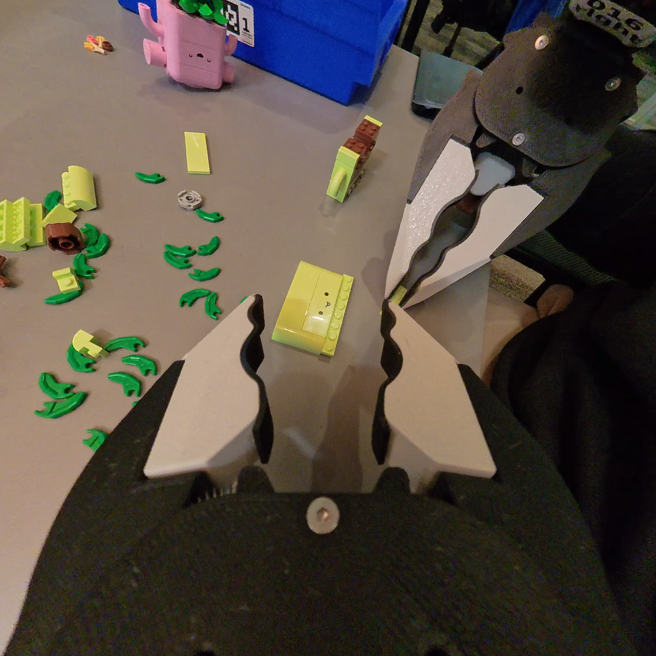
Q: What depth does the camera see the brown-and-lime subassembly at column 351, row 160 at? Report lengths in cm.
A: 21.1 cm
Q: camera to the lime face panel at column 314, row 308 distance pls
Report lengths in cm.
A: 18.0 cm
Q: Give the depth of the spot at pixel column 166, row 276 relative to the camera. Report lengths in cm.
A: 17.6 cm
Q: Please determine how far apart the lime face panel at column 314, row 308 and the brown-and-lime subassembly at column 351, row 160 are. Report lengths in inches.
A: 4.8 in
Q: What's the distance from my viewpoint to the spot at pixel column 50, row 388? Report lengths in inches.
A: 5.3 in
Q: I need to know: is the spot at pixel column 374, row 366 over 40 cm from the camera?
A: no
